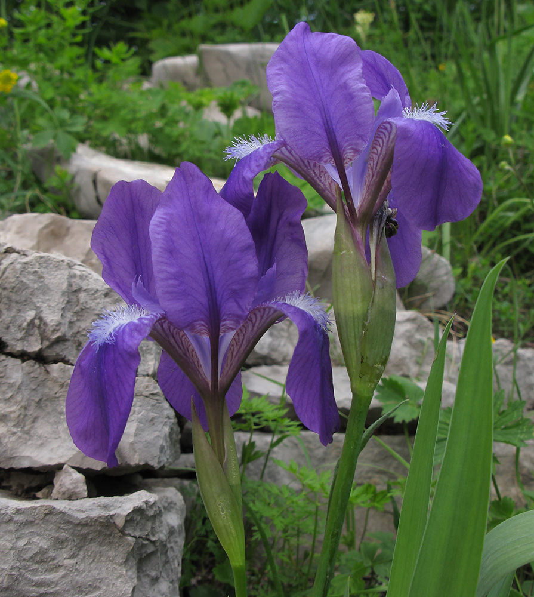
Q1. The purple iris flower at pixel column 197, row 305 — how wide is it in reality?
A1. 8.6 centimeters

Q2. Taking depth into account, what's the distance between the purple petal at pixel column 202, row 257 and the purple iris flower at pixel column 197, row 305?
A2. 1.4 centimeters

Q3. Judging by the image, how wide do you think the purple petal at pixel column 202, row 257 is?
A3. 2.7 centimeters

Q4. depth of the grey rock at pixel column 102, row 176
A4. 53.3 centimeters

